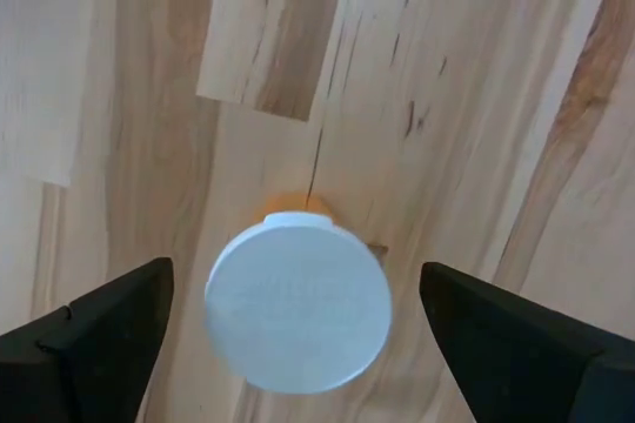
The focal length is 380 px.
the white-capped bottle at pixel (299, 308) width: 4.4 centimeters
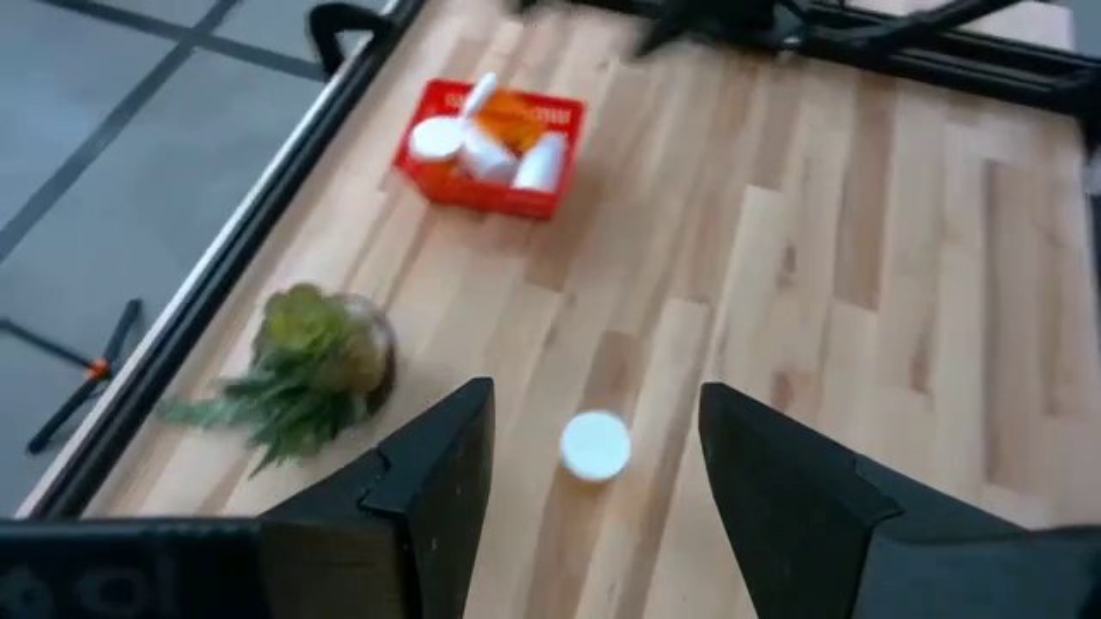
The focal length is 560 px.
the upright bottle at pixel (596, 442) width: 4.6 centimeters
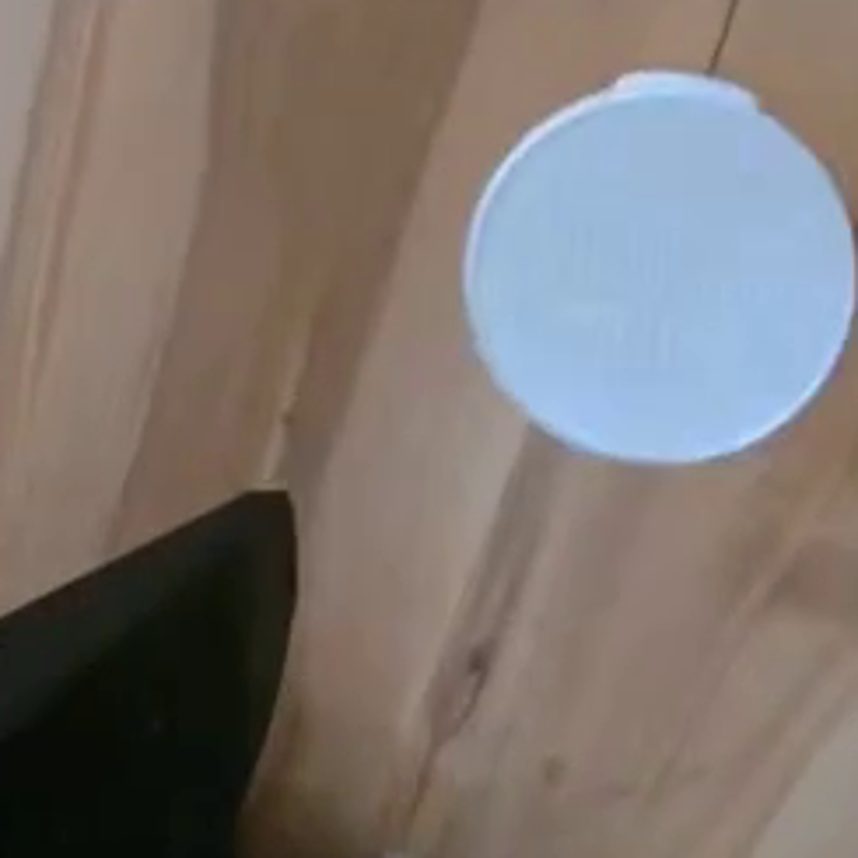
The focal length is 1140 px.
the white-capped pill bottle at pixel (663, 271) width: 4.5 centimeters
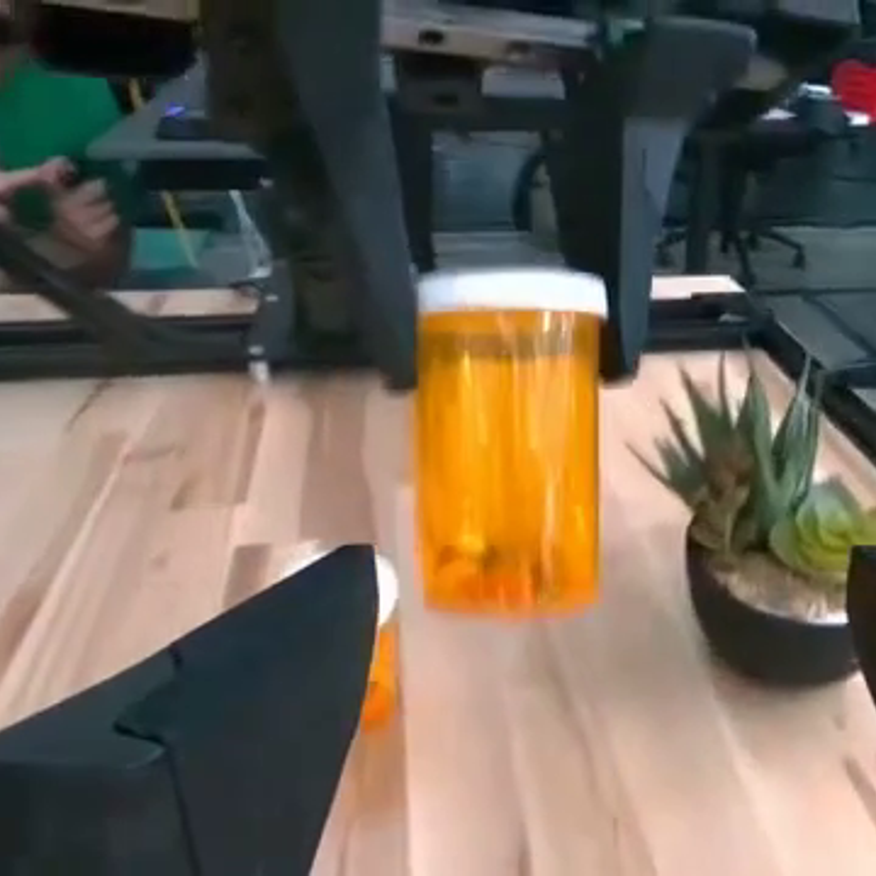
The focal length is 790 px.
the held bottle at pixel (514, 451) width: 3.8 centimeters
